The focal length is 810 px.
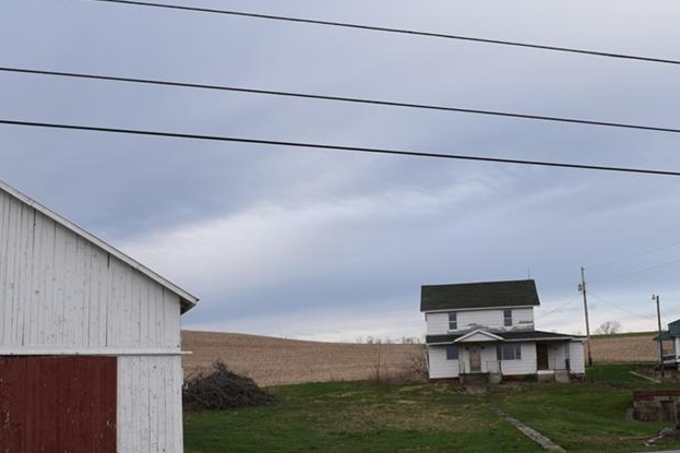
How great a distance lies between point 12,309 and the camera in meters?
20.2

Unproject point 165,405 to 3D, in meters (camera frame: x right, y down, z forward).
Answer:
(-4.47, 4.59, 20.69)

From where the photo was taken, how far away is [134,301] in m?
20.9

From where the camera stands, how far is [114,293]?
20.8 metres

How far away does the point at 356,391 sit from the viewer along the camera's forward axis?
49686 mm

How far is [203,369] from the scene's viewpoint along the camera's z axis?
64255 mm

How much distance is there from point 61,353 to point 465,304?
139 feet

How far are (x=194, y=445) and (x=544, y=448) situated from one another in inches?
415

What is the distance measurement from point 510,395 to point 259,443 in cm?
2419

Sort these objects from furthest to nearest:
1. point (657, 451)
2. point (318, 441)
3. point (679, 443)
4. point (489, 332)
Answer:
point (489, 332)
point (318, 441)
point (679, 443)
point (657, 451)

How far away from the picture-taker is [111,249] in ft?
68.2

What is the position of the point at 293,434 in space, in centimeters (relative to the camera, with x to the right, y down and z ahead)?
(-166, 739, 2856)

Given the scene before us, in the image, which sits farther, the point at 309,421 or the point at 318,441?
the point at 309,421

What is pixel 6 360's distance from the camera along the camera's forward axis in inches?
785

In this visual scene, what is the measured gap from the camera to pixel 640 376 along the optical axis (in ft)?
205

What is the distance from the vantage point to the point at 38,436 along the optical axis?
19863 millimetres

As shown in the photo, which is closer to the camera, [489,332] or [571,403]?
[571,403]

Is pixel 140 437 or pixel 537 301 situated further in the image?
pixel 537 301

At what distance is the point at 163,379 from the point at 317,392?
30532 mm

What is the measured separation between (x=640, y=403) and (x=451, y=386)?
18371 millimetres

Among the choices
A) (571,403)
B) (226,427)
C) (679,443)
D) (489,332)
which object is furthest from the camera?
(489,332)

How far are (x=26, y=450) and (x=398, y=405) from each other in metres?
22.9

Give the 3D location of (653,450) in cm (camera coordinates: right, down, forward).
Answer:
(759, 543, 1952)
